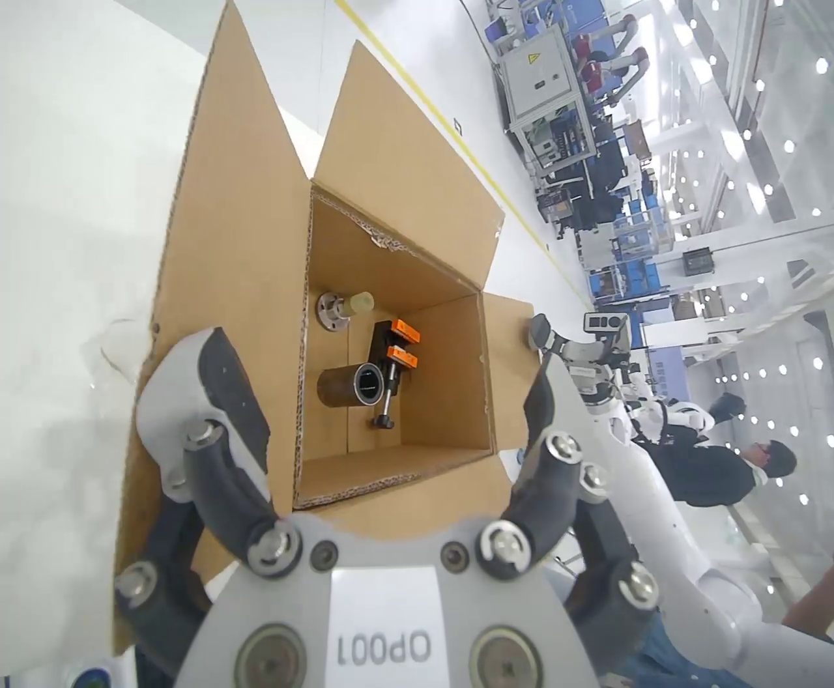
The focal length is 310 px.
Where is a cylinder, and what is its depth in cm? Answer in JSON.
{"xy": [352, 386], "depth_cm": 36.4}
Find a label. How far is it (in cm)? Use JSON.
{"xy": [386, 634], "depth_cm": 5.5}
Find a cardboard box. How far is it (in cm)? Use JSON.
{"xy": [392, 218], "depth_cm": 29.6}
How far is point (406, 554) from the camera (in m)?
0.064
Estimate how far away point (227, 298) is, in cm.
13.8
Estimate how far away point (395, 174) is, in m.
0.293
